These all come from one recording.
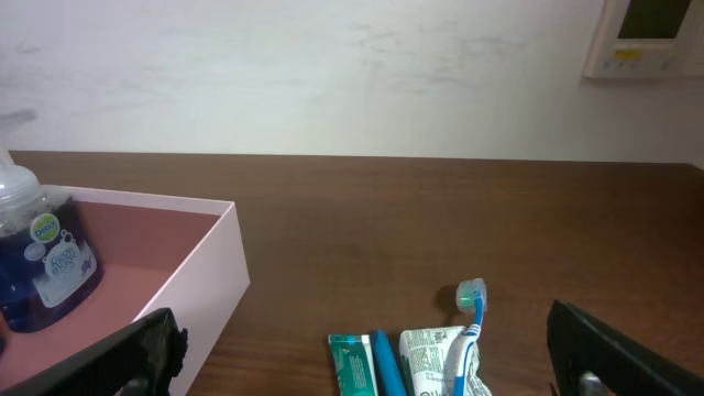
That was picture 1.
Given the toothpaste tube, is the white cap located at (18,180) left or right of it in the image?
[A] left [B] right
[A] left
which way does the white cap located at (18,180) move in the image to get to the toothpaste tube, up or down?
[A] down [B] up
[A] down
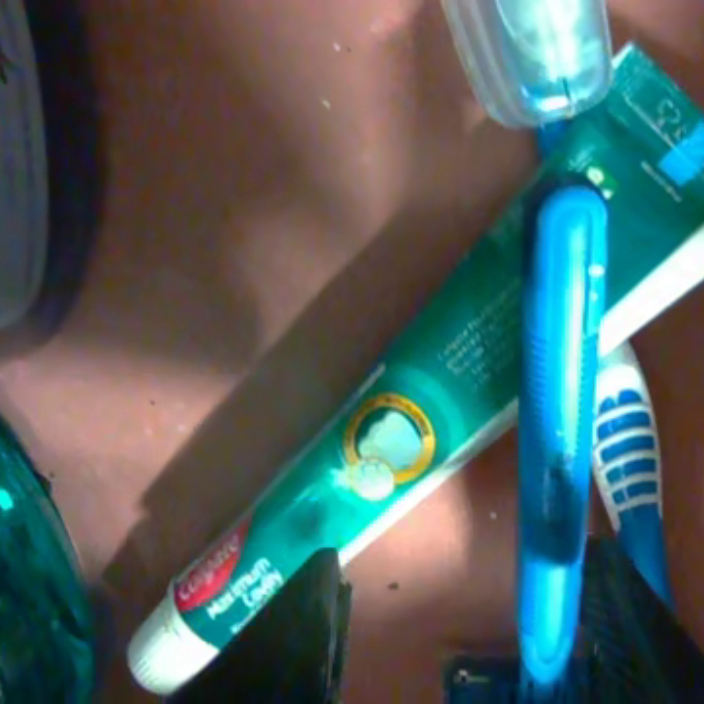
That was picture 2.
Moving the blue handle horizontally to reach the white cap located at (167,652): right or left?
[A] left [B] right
[A] left
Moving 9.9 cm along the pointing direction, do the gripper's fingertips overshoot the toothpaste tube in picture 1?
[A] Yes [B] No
[B] No
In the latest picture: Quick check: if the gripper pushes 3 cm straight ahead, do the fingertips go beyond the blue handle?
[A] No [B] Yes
[B] Yes
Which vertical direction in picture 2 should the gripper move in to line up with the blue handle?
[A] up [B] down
[A] up
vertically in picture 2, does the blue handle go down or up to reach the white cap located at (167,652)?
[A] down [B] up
[A] down
